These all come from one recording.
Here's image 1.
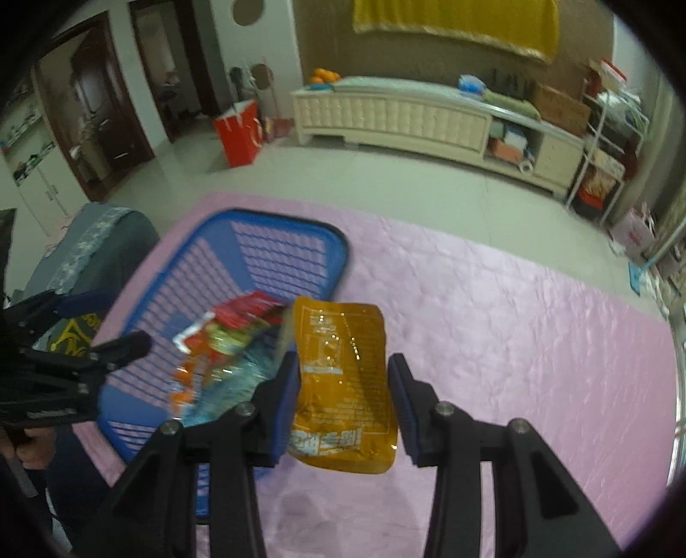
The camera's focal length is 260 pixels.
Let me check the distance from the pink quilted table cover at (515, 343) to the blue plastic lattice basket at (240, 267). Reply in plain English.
Estimated: 13.9 inches.
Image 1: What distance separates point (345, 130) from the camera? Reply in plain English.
It's 51.6 inches away.
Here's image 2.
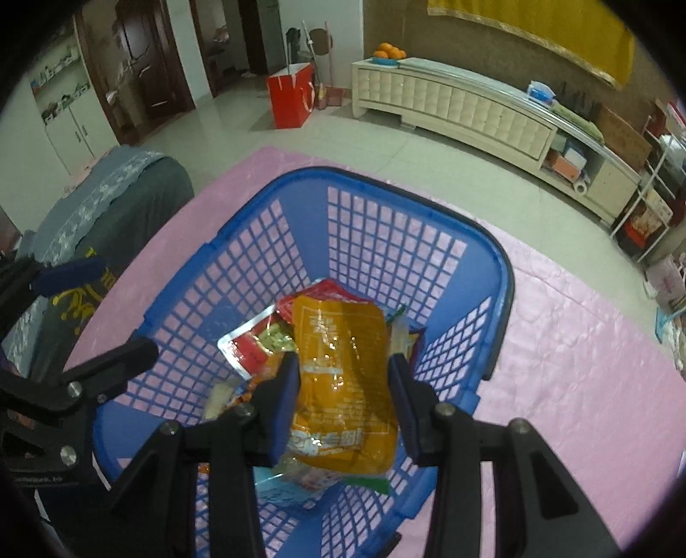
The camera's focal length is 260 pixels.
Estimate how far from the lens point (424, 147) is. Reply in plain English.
Approximately 44.9 inches.
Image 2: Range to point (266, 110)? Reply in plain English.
I'd estimate 59.6 inches.
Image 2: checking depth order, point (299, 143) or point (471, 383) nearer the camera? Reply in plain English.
The nearer one is point (471, 383).
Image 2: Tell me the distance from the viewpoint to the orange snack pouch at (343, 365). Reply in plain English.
Maybe 4.6 inches.
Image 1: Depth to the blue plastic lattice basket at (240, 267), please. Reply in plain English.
Roughly 12.0 inches.
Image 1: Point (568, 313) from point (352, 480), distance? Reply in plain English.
My estimate is 14.2 inches.
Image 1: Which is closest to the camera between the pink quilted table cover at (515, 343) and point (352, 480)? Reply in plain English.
Point (352, 480), it seems.
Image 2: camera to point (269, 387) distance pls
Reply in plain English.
3.4 inches.
